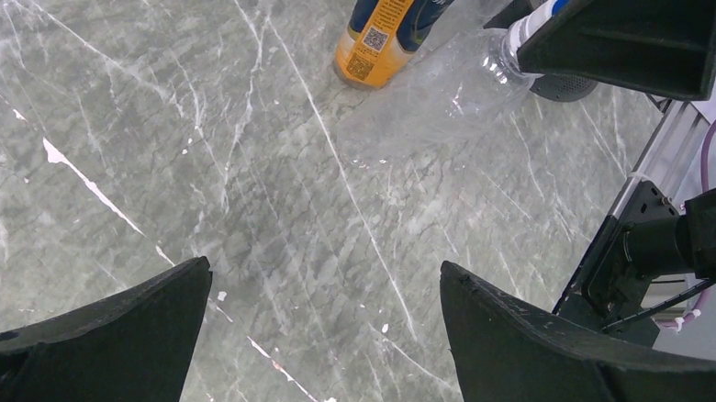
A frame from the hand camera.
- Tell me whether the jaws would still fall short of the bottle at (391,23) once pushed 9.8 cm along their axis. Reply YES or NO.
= YES
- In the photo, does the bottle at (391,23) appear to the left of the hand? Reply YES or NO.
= NO
